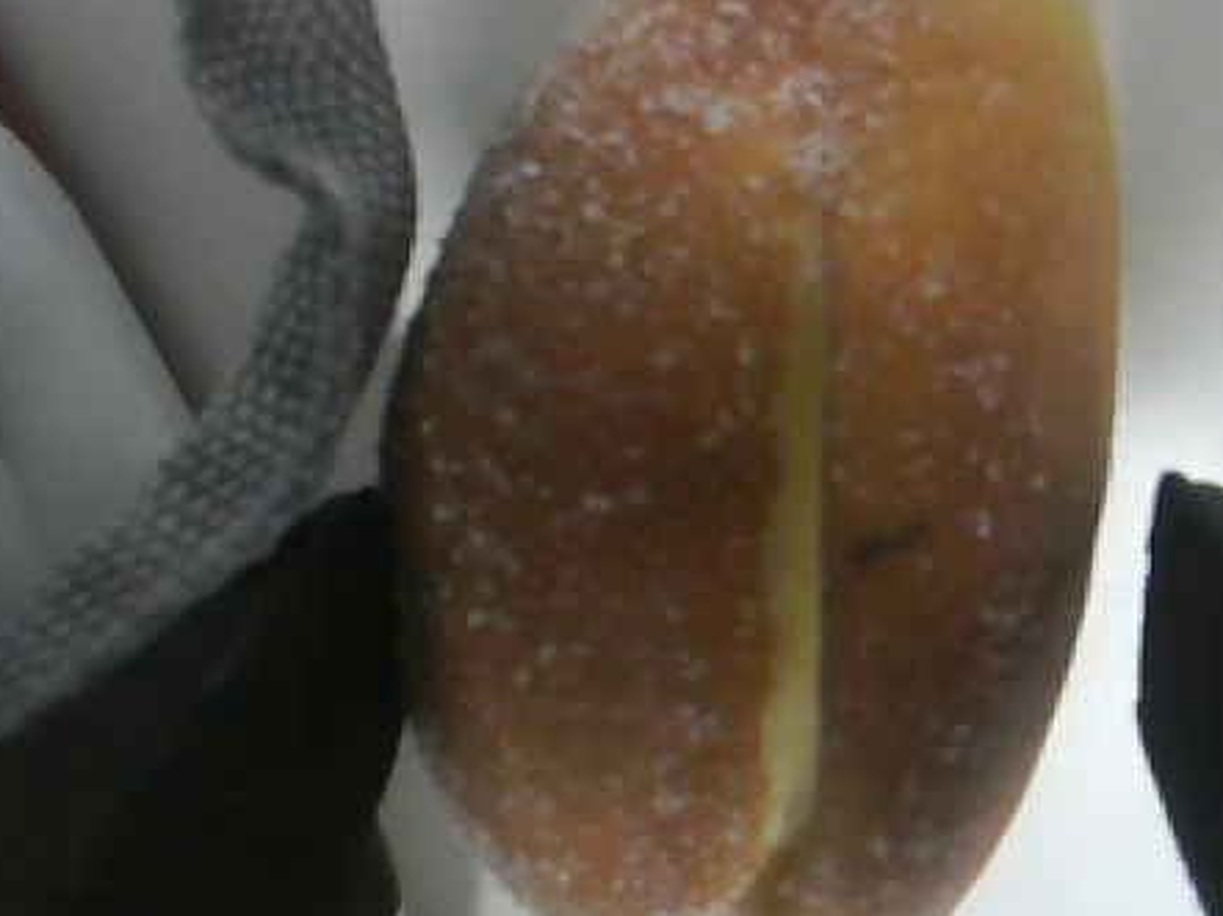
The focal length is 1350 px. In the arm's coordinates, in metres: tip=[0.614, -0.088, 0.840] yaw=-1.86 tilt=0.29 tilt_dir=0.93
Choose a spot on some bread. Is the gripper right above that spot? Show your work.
Bread: pixel (751, 438)
Spot straight below the gripper: (771, 582)
Error right in the picture ≈ 0.003 m
Error up in the picture ≈ 0.022 m
Picture right, in the arm's axes = (cos(yaw), sin(yaw)) = (cos(-1.86), sin(-1.86)) = (-0.285, -0.958)
Picture up, in the arm's axes = (-sin(yaw), cos(yaw)) = (0.958, -0.285)
Move = error right * picture right + error up * picture up = 0.003 * (-0.285, -0.958) + 0.022 * (0.958, -0.285) = (0.020, -0.009) m
New position = tip + move = (0.614, -0.088) + (0.020, -0.009) = (0.634, -0.097) m
Length of the move = sqrt(0.020^2 + (-0.009)^2) = 0.022 m
Lined up (within 0.02 m)? 0.022 >= 0.02, so no
